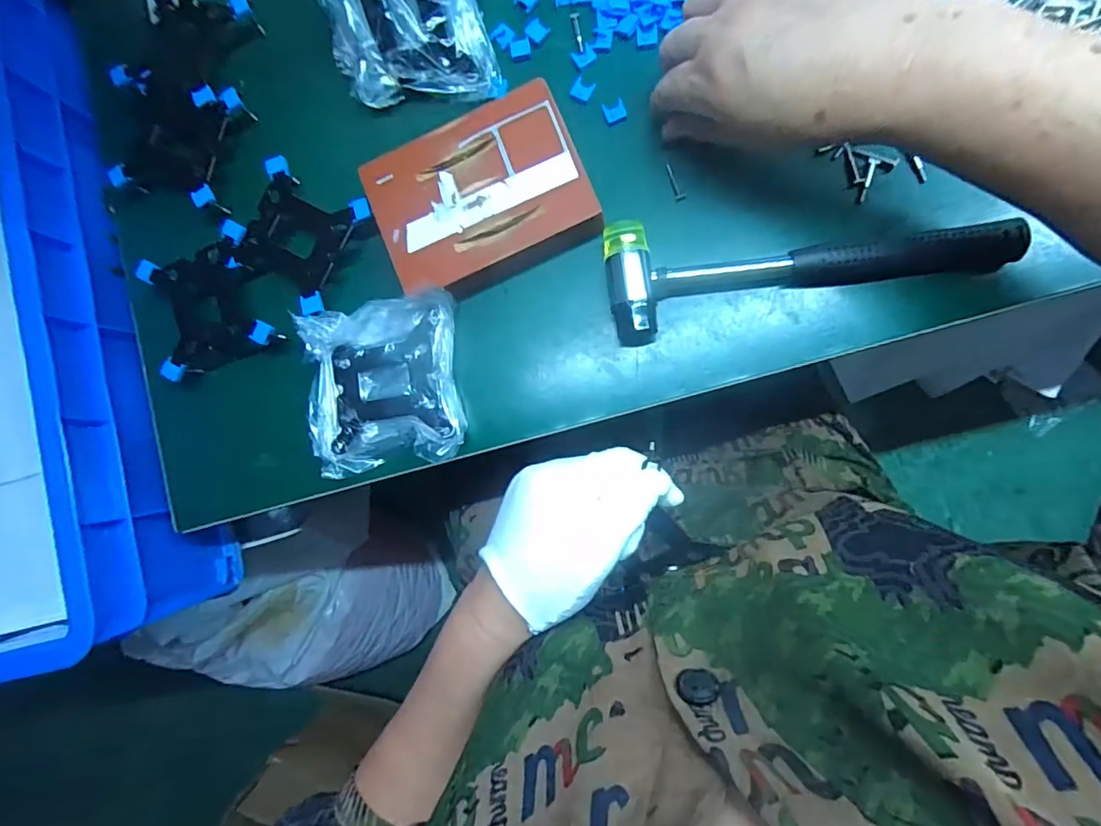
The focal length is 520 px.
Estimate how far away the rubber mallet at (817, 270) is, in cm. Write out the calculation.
Edges: (602, 251), (1028, 249)
Actual span ≈ 26.8 cm
Span in the image = √((1028 - 602)² + (251 - 249)²) = 426 px
Depth = focal length · actual span / span in the image = 520 · 26.8 / 426 = 32.7 cm
